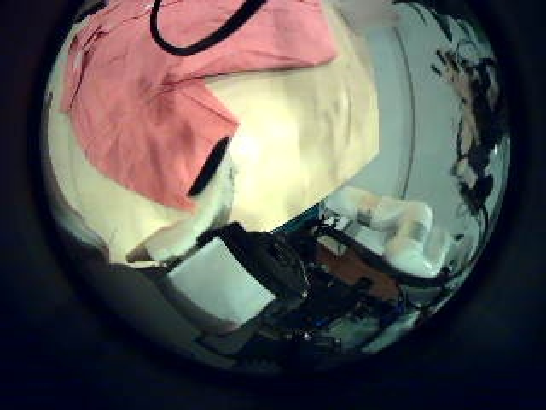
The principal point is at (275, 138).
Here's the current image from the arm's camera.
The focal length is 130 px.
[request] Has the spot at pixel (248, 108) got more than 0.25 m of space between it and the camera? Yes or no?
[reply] no
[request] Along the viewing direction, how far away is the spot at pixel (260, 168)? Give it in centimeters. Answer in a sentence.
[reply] Relative to the camera, the spot at pixel (260, 168) sits at a depth of 20.6 cm.
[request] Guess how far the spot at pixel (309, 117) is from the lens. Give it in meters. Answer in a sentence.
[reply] The spot at pixel (309, 117) has a depth from the camera of 0.254 m.
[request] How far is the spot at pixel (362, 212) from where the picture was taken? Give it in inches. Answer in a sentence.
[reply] Looking through the camera, the spot at pixel (362, 212) is about 10.3 in away.
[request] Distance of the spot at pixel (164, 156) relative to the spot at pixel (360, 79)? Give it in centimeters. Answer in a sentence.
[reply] The spot at pixel (360, 79) and the spot at pixel (164, 156) are 55.5 cm apart.
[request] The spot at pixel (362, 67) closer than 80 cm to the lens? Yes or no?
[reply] yes
